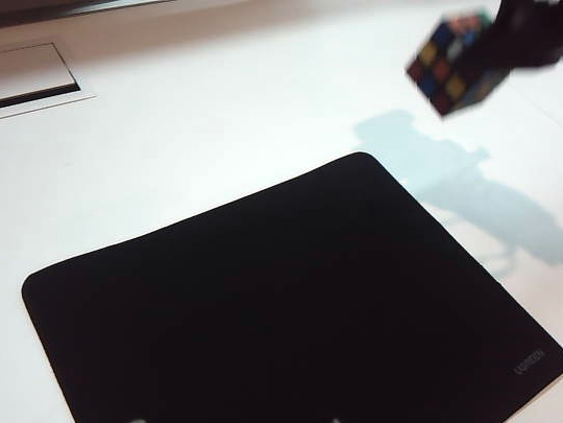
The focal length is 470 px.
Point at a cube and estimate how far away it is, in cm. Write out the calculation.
Pixel: (451, 89)
Endpoints: (435, 29), (487, 95)
Size in pixels = √((487 - 435)² + (95 - 29)²) = 84 px
Real size ≈ 6.7 cm
Distance from the camera = focal length · real size / size in pixels = 470 · 6.7 / 84 = 37.5 cm
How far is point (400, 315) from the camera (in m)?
0.404
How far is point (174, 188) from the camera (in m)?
0.450
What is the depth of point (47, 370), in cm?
33.6
